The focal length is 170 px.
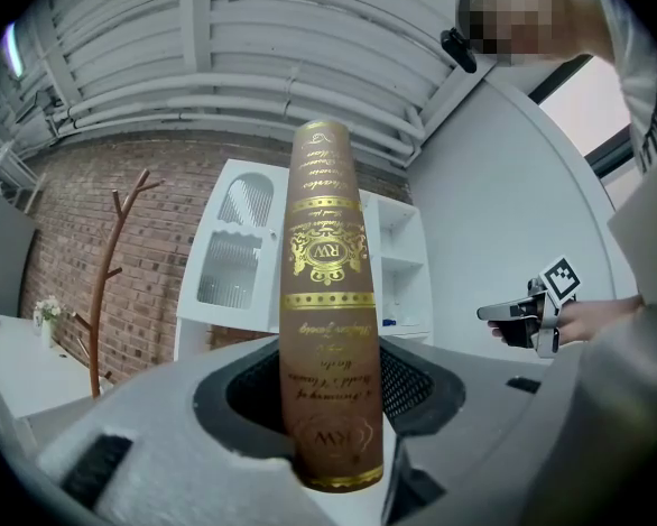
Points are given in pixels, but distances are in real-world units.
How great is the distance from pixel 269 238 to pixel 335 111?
3.790ft

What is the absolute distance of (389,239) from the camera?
1044 millimetres

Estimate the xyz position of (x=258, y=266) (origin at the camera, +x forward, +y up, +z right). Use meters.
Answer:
(0.532, -0.012, -0.229)

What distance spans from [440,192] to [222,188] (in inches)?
54.65

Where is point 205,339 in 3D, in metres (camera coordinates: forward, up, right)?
(0.645, -0.355, -0.559)

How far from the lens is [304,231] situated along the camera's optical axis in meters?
0.097

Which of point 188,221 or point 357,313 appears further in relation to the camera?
point 188,221

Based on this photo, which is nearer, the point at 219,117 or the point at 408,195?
the point at 219,117

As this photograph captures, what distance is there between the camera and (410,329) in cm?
66.8

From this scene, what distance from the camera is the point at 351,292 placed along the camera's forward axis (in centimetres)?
8.9

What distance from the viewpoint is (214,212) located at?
0.532m

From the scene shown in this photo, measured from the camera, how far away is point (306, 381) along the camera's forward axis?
7.7 cm

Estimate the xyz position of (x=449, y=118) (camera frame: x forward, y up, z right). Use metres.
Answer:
(0.944, 1.186, 1.003)

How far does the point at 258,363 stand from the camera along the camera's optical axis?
0.075 metres

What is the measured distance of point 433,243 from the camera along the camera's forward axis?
112.1 centimetres

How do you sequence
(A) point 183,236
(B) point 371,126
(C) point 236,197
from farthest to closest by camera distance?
(B) point 371,126
(A) point 183,236
(C) point 236,197

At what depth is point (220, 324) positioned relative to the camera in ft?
1.492

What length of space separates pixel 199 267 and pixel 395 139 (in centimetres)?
142.2

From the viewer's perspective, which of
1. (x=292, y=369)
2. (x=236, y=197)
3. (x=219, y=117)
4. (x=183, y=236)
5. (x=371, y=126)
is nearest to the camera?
(x=292, y=369)

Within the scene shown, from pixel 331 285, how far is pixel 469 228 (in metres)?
1.181

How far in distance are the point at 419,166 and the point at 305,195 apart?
5.515 feet

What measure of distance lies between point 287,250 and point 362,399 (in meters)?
0.093

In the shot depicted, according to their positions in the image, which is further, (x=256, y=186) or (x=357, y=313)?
(x=256, y=186)
